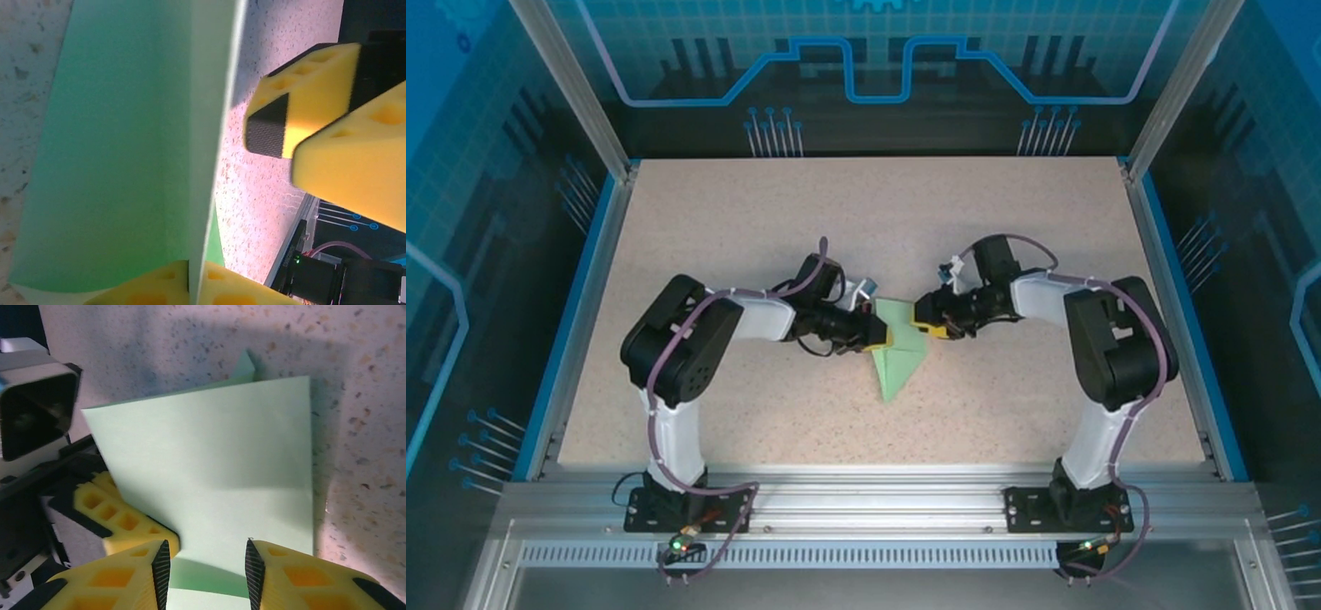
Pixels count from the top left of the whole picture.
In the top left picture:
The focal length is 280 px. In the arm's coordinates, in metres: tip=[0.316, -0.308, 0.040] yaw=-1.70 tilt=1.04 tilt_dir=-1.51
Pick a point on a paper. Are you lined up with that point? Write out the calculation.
Paper: at (124, 166)
Going straight down, the gripper lands at: (145, 258)
Error right in the image ≈ -0.004 m
Error up in the image ≈ 0.035 m
Image right, in the arm's axes = (cos(yaw), sin(yaw)) = (cos(-1.70), sin(-1.70)) = (-0.129, -0.992)
Image up, in the arm's axes = (-sin(yaw), cos(yaw)) = (0.992, -0.129)
Move = error right × image right + error up × image up = -0.004 × (-0.129, -0.992) + 0.035 × (0.992, -0.129) = (0.035, -0.001) m
Target = tip + move = (0.316, -0.308) + (0.035, -0.001) = (0.351, -0.309) m
Distance to move = √(0.035² + (-0.001)²) = 0.035 m
Lined up (within 0.02 m)? 0.035 ≥ 0.02, so no
